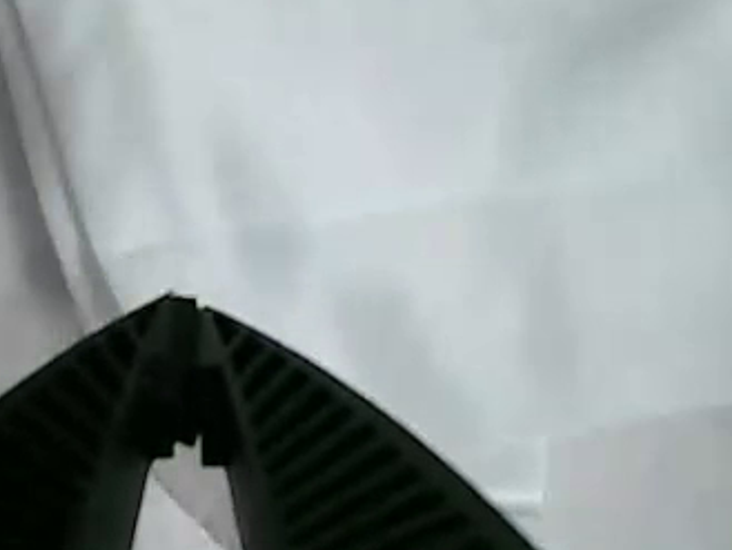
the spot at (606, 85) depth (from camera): 16.5 cm
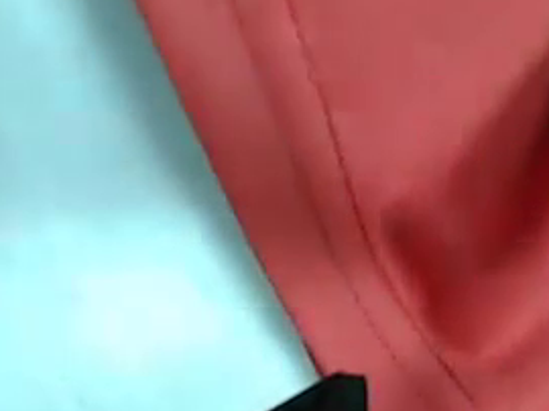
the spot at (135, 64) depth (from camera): 14.6 cm
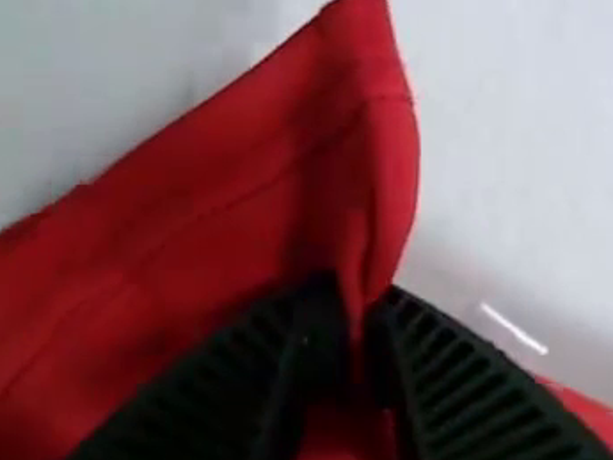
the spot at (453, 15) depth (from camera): 15.6 cm
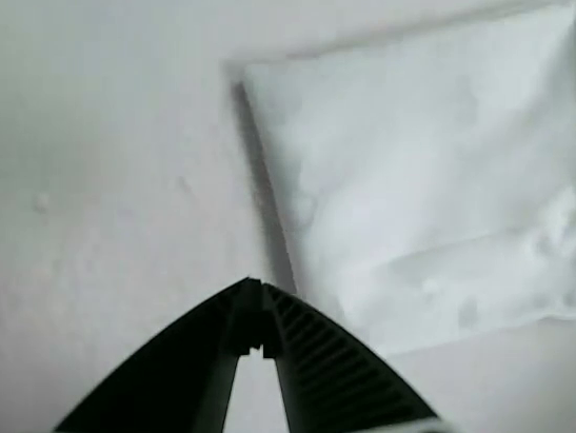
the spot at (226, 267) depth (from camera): 24.9 cm
